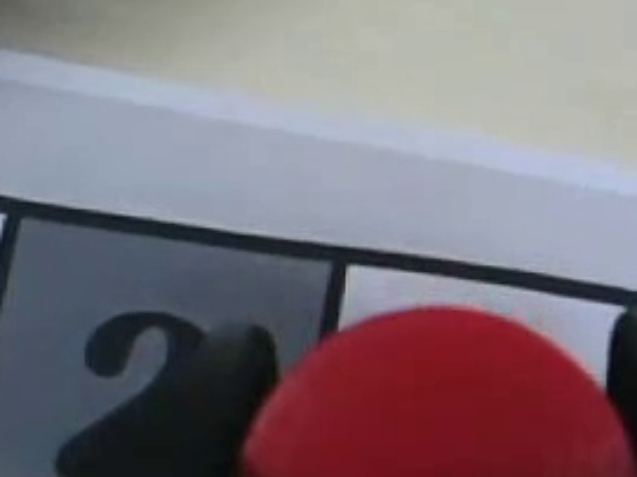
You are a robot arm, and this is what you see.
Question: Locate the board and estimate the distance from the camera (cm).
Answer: 586,205, 15.0 cm

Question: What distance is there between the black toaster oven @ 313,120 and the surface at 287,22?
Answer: Can't see any black toaster oven.

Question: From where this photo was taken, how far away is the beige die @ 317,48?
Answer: Beige die not found.

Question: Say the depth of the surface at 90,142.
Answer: 16.1 cm.

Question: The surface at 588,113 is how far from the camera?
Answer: 15.2 cm.

